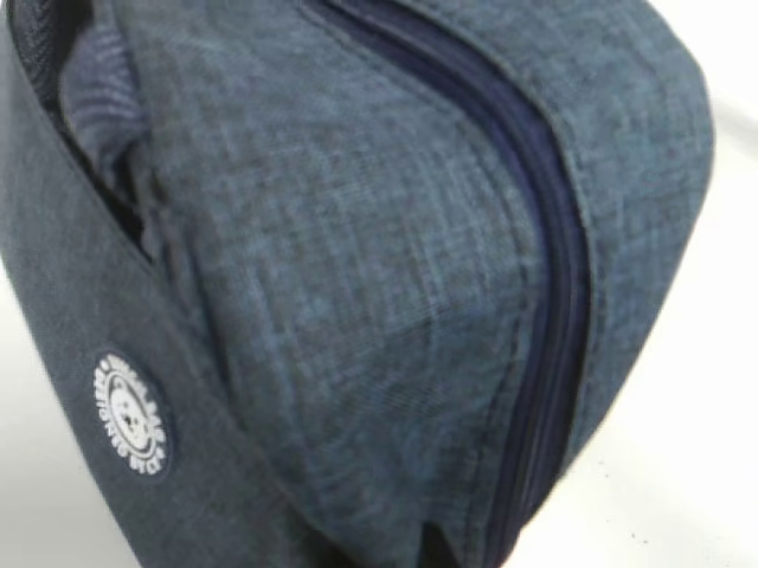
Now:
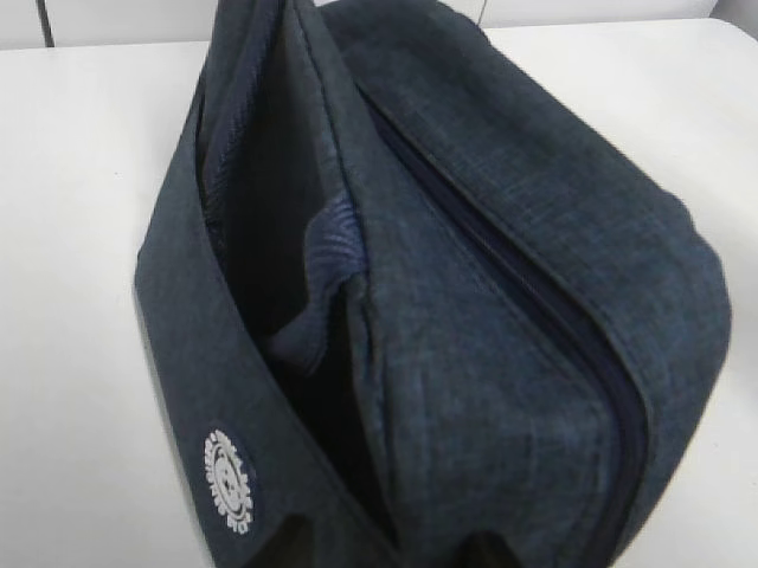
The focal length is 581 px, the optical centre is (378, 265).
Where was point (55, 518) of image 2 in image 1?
out of view
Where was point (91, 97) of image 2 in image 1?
out of view
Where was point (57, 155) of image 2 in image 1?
out of view
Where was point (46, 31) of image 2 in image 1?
out of view
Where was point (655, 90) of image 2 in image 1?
out of view
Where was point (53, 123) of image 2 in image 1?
out of view
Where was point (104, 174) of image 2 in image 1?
out of view
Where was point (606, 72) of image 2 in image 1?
out of view
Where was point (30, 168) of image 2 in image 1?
out of view
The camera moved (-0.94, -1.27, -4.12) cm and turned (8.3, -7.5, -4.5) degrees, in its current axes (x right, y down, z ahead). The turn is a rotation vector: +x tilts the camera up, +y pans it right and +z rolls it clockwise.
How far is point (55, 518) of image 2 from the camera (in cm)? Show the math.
Same point in image 1: out of view, so can't triangulate
Estimated depth ≈ 21.3 cm
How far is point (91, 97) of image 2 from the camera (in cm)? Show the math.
Same point in image 1: out of view, so can't triangulate
Estimated depth ≈ 41.2 cm
